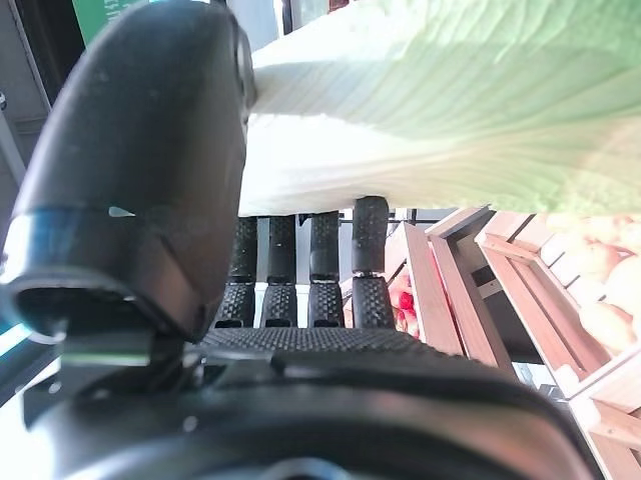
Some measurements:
Prompt: Range to point column 459, row 228? Measure in cm.
Response: 75.0 cm

Prompt: Estimate the distance between the camera and point column 432, row 282. Measure in cm.
Response: 55.8 cm

Prompt: Is it point column 403, row 300 or point column 540, row 338 that's closer to the camera?
Response: point column 540, row 338

Prompt: what depth is point column 617, row 230 at
Measure in cm.
Response: 47.5 cm

Prompt: Distance from camera: which is greater, point column 617, row 263 or point column 575, row 226?
Response: point column 575, row 226

